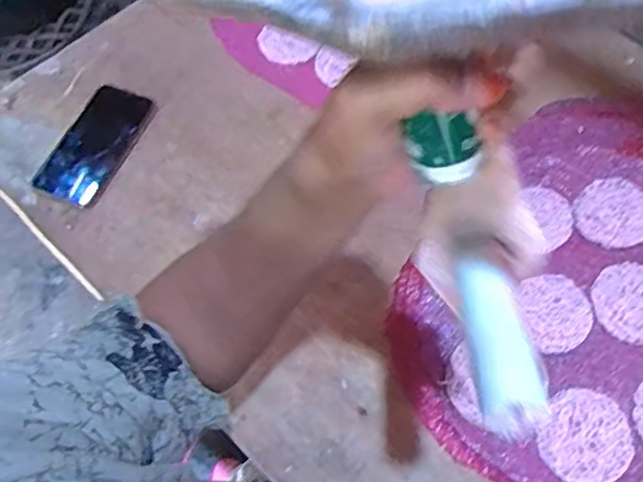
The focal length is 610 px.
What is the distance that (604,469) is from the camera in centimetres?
49.6

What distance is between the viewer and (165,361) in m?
0.361

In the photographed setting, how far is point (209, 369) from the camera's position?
384mm

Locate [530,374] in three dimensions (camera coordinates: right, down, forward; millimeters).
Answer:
(95, 61, 275)

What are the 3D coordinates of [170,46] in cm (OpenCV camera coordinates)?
(-18.6, -24.1, 75.0)

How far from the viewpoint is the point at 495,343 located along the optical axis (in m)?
0.290

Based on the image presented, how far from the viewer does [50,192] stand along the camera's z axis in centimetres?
66.7

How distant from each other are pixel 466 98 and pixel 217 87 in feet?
1.847

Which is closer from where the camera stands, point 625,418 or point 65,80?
point 625,418

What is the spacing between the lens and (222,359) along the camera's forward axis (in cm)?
37.8

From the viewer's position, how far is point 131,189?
0.667 meters

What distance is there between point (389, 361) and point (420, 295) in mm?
69

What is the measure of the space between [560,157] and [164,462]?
496 mm

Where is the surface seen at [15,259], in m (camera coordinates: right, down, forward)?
(-0.855, 0.051, 1.737)

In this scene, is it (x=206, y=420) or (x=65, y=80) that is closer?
(x=206, y=420)

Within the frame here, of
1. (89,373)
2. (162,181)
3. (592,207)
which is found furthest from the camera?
(162,181)

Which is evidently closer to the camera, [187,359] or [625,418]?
[187,359]

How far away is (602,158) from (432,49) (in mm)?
514

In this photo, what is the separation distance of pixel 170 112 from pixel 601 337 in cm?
52.2

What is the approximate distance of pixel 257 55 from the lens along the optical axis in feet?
2.531

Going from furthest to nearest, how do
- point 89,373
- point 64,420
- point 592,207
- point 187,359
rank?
point 592,207 > point 187,359 > point 89,373 > point 64,420

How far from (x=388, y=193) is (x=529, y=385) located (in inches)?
4.36

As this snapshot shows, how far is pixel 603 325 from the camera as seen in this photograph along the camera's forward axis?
1.803ft
